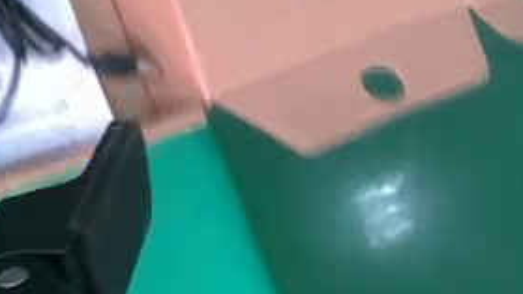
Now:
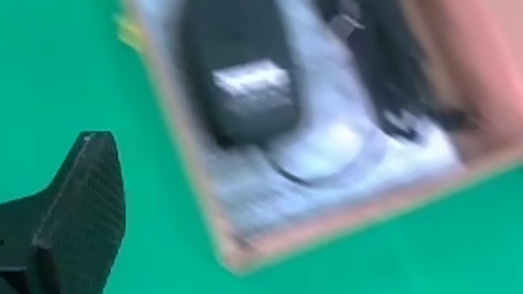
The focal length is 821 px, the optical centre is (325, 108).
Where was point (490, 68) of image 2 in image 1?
[157, 21]
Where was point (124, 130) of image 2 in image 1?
out of view
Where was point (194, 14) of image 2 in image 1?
out of view
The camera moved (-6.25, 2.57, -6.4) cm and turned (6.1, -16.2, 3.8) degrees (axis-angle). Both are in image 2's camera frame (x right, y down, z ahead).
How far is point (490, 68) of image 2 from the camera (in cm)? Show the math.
In image 1: (157, 21)
Lens distortion: small
With the camera's turn undone = (157, 21) rotated by (-6.1, 16.2, -3.8) degrees = (389, 113)
Shift in x = 389 - 490 = -101 px
Pixels from centre = 389 - 325 = 64 px
Depth = (focal length × move right - pixels from centre × move ahead) / shift = (821 × (-6.25) - 64 × (-6.4)) / (-101) = (-5131.25 - (-409.6)) / (-101) = -4721.65 / (-101) = 46.7 cm
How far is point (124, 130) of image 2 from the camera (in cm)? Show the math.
In image 1: out of view, so can't triangulate
Depth by eye ≈ 43.5 cm
